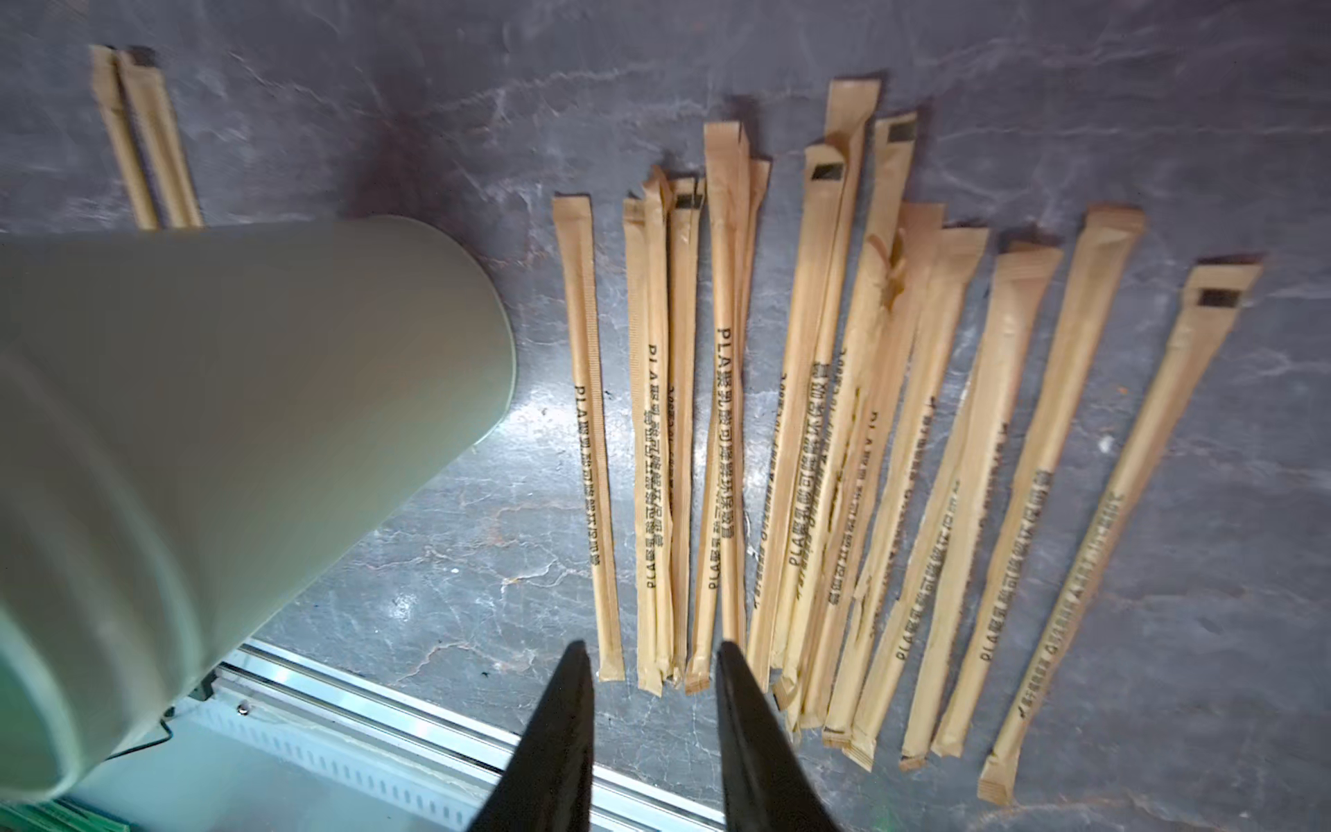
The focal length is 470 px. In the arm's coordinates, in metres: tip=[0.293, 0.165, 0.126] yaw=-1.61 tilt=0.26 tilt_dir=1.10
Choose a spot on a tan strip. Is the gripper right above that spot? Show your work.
Tan strip: pixel (570, 206)
Going straight down, the gripper lands at: (722, 442)
Error right in the image ≈ -0.063 m
Error up in the image ≈ 0.086 m
Image right, in the arm's axes = (cos(yaw), sin(yaw)) = (cos(-1.61), sin(-1.61)) = (-0.039, -0.999)
Image up, in the arm's axes = (-sin(yaw), cos(yaw)) = (0.999, -0.039)
Move = error right × image right + error up × image up = -0.063 × (-0.039, -0.999) + 0.086 × (0.999, -0.039) = (0.088, 0.060) m
Goal = tip + move = (0.293, 0.165) + (0.088, 0.060) = (0.381, 0.225) m
Length of the move = √(0.088² + 0.060²) = 0.107 m
Lined up (within 0.02 m)? 0.107 ≥ 0.02, so no
